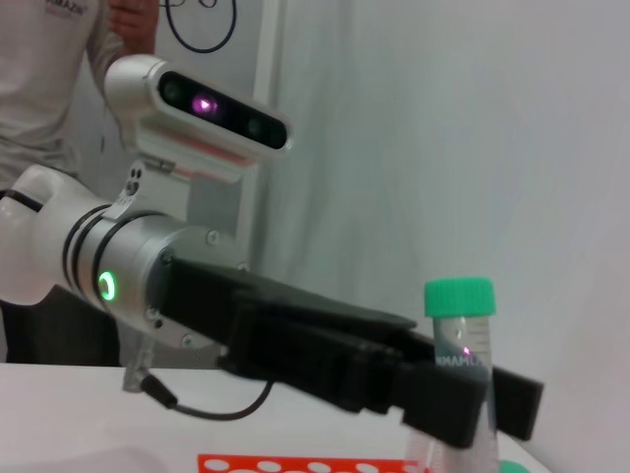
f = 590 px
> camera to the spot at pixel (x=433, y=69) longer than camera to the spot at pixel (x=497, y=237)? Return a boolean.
True
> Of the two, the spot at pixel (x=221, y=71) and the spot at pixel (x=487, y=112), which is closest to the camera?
The spot at pixel (x=487, y=112)
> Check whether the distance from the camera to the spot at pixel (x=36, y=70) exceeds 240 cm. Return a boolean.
False
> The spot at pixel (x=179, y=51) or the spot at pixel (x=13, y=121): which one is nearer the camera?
The spot at pixel (x=13, y=121)
